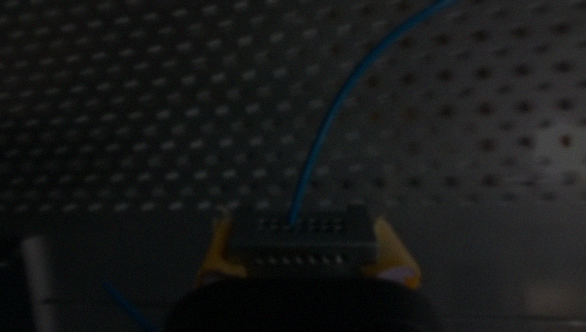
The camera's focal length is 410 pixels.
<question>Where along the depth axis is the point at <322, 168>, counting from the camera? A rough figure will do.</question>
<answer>25 centimetres</answer>
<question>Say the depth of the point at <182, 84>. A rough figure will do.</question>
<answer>26 centimetres</answer>
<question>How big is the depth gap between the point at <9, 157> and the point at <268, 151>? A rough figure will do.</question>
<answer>4 centimetres</answer>
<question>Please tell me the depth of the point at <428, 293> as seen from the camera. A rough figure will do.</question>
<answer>24 centimetres</answer>
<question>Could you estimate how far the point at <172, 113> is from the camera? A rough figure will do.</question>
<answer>26 centimetres</answer>
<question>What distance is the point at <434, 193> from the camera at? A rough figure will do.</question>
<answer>24 centimetres</answer>
